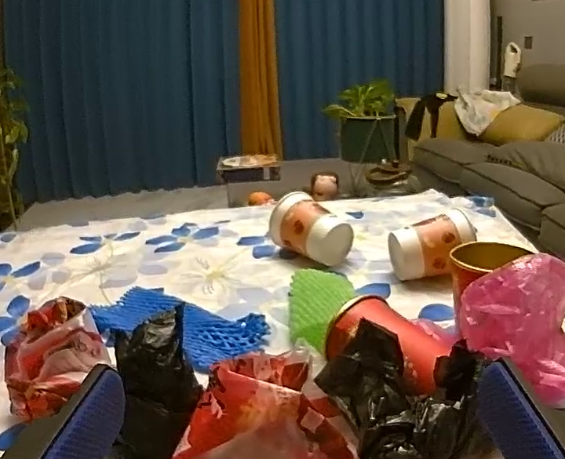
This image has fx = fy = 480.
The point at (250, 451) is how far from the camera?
Roughly 23.0 cm.

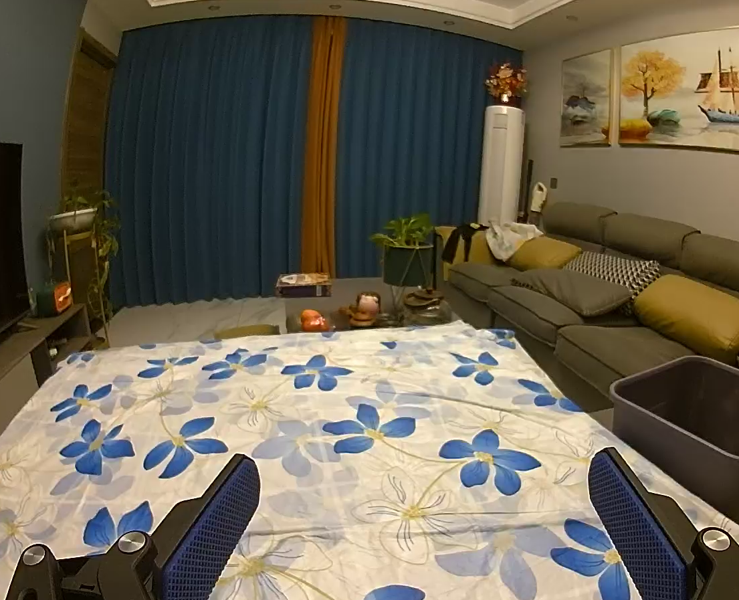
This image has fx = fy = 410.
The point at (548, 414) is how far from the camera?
Roughly 44.4 cm.

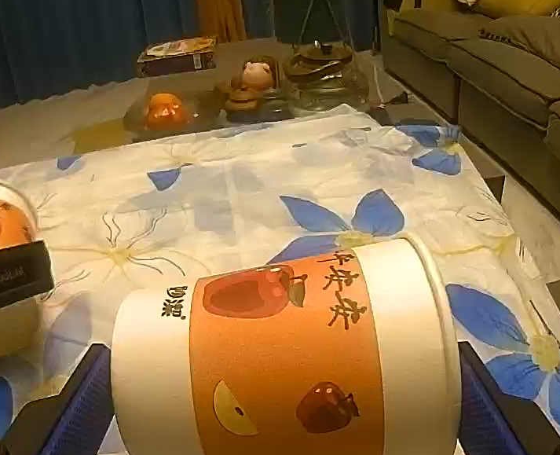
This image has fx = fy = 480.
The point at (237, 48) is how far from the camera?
Roughly 166.2 cm.

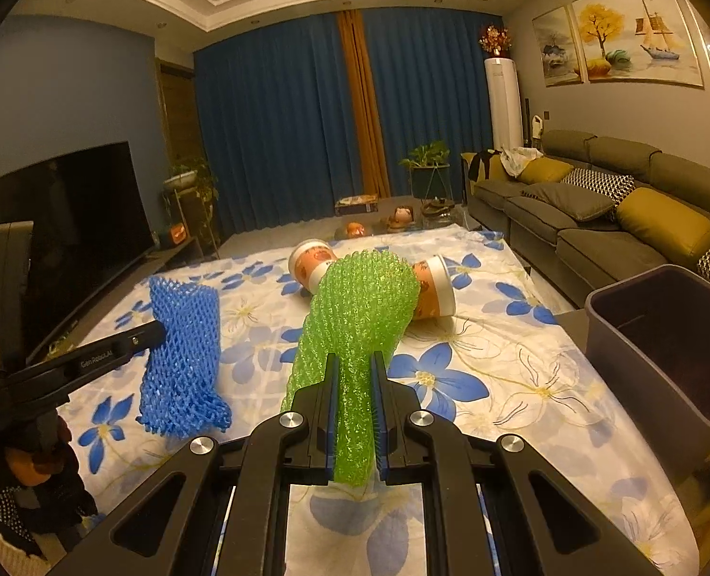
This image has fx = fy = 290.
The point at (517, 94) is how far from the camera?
Roughly 223.1 cm.

